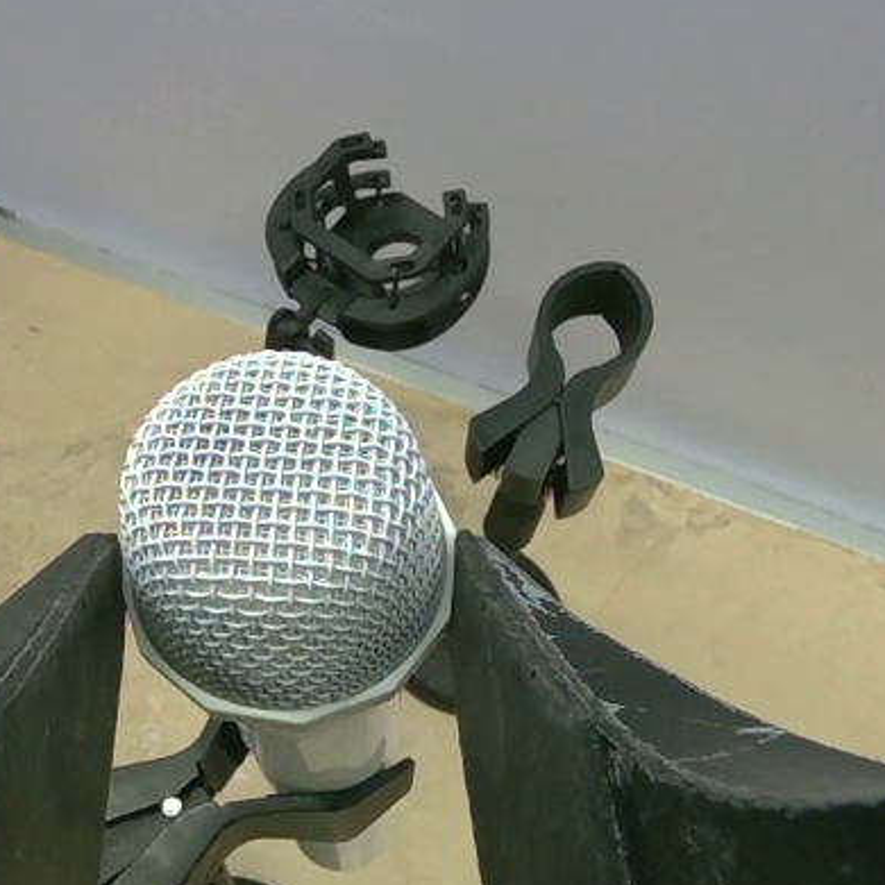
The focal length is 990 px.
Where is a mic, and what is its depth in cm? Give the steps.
Position in the image: (289, 507)
Endpoints: (151, 412), (412, 673)
Size in the image = √((412 - 151)² + (673 - 412)²) = 369 px
Physical size ≈ 4.8 cm
Distance = focal length · physical size / size in the image = 990 · 4.8 / 369 = 12.9 cm
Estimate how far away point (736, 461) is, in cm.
63.8
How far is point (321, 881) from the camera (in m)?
0.49
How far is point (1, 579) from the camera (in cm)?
58.1
